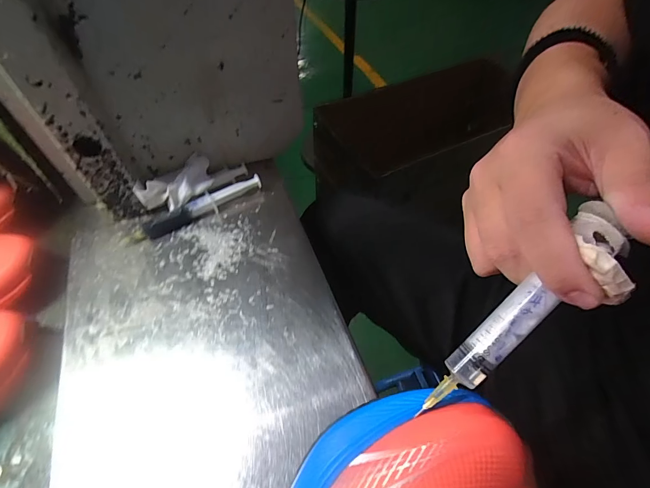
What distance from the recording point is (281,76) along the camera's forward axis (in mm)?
384

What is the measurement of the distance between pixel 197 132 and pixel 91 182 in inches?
4.67

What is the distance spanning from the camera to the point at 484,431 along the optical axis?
0.515 ft

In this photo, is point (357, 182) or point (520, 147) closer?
point (520, 147)

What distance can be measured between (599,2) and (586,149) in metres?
0.207

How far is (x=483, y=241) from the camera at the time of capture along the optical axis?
0.174 m

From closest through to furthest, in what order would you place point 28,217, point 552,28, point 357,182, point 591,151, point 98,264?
point 591,151
point 552,28
point 98,264
point 28,217
point 357,182

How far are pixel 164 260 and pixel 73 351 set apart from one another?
4.22 inches

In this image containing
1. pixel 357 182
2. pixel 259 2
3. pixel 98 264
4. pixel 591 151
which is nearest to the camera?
pixel 591 151

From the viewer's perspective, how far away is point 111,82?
32.0 cm

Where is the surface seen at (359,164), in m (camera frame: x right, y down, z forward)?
(0.120, -0.277, 1.215)

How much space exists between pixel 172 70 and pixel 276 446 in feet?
1.126

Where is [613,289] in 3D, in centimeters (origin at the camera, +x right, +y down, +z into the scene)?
(11.0, 1.7, 13.2)

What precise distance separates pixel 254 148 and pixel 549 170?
1.142 ft

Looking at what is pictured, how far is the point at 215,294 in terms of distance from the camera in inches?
12.95

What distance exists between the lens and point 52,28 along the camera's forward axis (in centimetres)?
26.8

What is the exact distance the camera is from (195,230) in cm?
37.9

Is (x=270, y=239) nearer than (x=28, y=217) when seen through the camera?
Yes

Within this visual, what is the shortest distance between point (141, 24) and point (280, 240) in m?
0.225

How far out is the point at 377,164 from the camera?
4.060 feet

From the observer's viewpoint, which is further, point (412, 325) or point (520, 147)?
point (412, 325)

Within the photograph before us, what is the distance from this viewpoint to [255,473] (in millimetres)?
245

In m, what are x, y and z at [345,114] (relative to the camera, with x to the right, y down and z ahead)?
(0.062, -0.399, 1.070)
